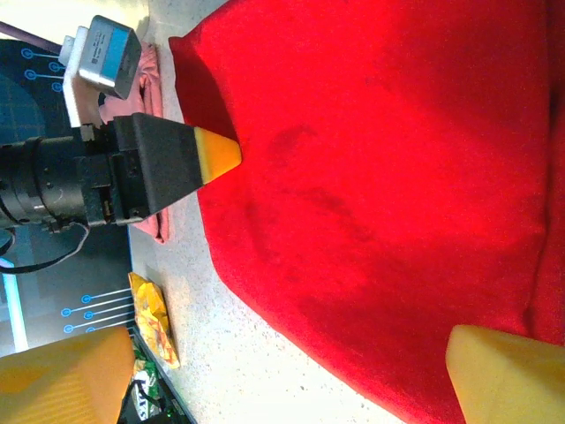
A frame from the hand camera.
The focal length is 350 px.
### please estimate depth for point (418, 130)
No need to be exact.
The depth is 14 cm.

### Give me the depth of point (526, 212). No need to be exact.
I'd say 12 cm.

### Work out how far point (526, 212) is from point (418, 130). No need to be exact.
I'd say 5 cm.

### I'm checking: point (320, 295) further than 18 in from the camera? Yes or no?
No.

